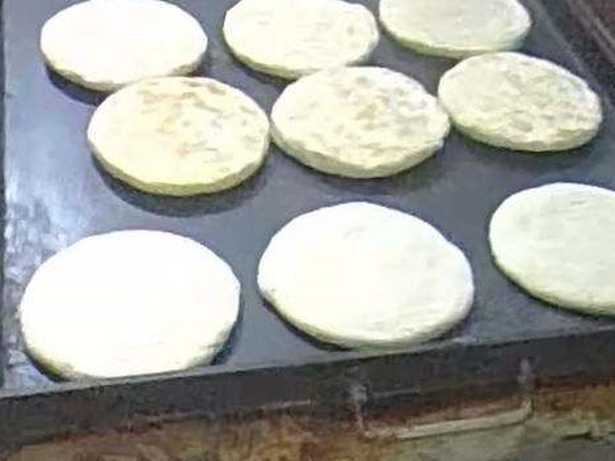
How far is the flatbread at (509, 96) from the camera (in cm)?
79.8
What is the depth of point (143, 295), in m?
0.60
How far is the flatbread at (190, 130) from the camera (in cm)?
73.5
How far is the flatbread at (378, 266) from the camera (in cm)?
64.8
